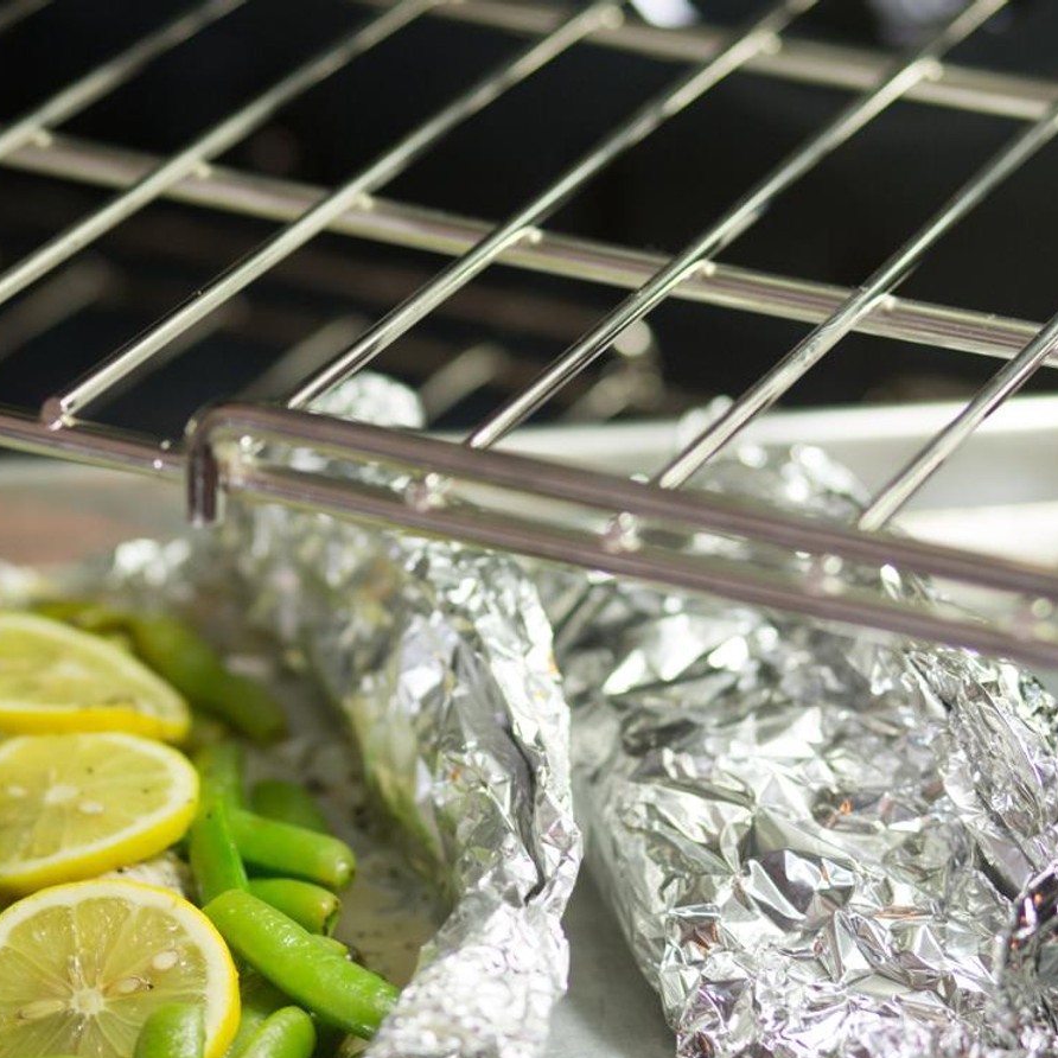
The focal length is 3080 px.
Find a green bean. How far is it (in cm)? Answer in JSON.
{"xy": [303, 964], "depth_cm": 60.4}
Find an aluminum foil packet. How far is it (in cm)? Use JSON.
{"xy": [378, 731], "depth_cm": 66.5}
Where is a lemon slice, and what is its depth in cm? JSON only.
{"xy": [93, 976], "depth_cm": 60.0}
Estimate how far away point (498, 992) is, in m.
0.56
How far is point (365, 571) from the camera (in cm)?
69.0
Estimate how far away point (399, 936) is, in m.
0.64
